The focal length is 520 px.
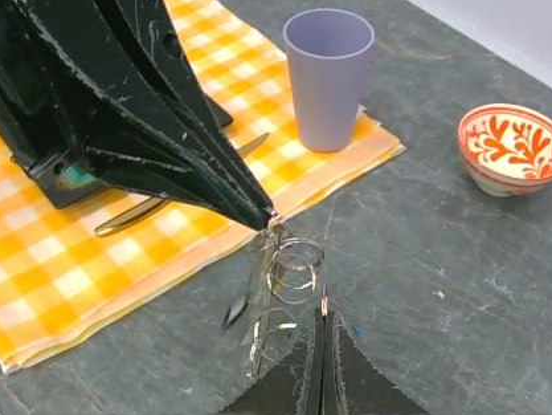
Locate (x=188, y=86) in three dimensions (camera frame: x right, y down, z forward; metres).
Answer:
(-0.033, -0.046, 0.211)

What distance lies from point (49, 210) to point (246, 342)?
9.72 inches

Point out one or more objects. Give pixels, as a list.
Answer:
- rings (295, 267)

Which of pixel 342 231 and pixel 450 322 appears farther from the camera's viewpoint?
pixel 342 231

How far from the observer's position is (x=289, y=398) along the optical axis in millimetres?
86

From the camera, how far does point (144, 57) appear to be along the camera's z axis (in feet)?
0.654

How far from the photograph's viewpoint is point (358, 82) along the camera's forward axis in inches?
20.16

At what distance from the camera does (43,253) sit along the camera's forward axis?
1.632 ft

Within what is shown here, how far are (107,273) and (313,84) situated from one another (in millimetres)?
259

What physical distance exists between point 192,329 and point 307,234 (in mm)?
143

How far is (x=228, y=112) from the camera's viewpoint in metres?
0.629

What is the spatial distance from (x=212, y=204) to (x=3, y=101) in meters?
0.086

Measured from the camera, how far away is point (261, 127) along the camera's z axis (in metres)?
0.608

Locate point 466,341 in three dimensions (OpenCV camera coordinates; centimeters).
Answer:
(16.4, 11.4, 42.2)

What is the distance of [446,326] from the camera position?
433mm

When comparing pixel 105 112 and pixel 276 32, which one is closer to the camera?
pixel 105 112

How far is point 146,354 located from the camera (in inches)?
16.95

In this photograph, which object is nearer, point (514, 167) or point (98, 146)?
point (98, 146)
